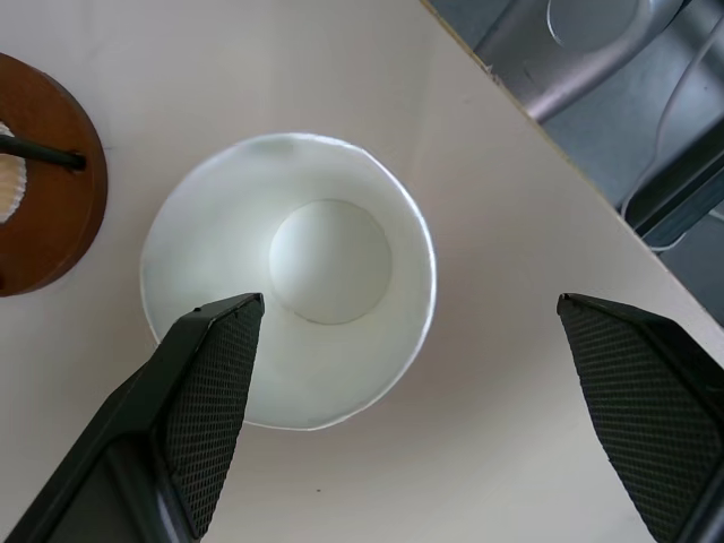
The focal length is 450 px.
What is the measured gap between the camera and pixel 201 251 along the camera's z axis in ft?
0.46

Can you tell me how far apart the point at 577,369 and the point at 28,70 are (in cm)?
23.9

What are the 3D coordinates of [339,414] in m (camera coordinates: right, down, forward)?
(-0.007, 0.040, 0.126)

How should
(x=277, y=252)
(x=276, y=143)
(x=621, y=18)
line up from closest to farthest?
(x=276, y=143) → (x=277, y=252) → (x=621, y=18)

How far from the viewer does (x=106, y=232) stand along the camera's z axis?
20.8 cm

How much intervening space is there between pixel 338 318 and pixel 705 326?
0.16m

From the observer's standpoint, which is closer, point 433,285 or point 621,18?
point 433,285

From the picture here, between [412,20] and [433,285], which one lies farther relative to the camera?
[412,20]

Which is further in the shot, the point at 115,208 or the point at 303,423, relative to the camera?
the point at 115,208

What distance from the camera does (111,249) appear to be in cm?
20.9

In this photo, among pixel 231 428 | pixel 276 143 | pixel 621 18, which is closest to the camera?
pixel 231 428

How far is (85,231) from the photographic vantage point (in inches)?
7.73

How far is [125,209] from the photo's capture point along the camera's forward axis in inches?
8.20

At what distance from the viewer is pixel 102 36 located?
0.20 m

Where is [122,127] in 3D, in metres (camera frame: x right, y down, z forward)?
(-0.113, -0.069, 0.207)

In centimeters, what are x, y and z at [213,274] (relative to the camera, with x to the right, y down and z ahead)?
(-4.9, 0.0, 14.4)

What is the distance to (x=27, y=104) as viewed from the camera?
192 millimetres

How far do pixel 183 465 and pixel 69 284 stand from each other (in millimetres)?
188

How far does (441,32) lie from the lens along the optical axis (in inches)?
7.64

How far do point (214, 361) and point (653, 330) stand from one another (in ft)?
0.24

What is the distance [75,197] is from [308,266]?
0.11 m

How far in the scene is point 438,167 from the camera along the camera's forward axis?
0.20 m

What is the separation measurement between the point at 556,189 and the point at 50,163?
0.21 m
